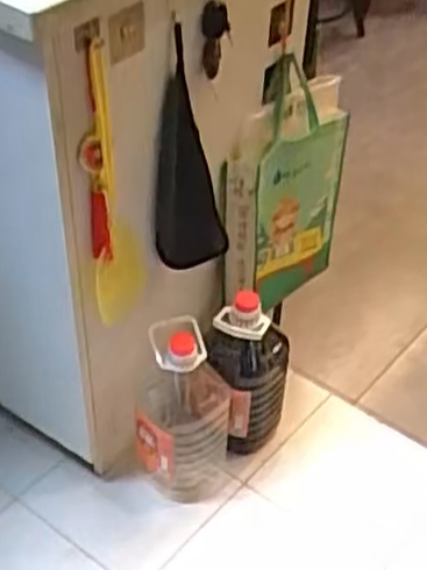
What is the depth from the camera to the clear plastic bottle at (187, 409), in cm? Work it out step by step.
Edge pixels: (191, 316), (176, 501)
Actual size across the view ~ 32.2 cm
Apparent size = sqrt((191 - 176)**2 + (501 - 316)**2) = 186 px
Focal length ~ 860 px
Depth = focal length * actual size / apparent size = 860 * 32.2 / 186 = 148.9 cm
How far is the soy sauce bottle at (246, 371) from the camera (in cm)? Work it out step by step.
Edge pixels: (235, 293), (269, 440)
Actual size across the view ~ 27.2 cm
Apparent size = sqrt((269 - 235)**2 + (440 - 293)**2) = 151 px
Depth = focal length * actual size / apparent size = 860 * 27.2 / 151 = 154.9 cm
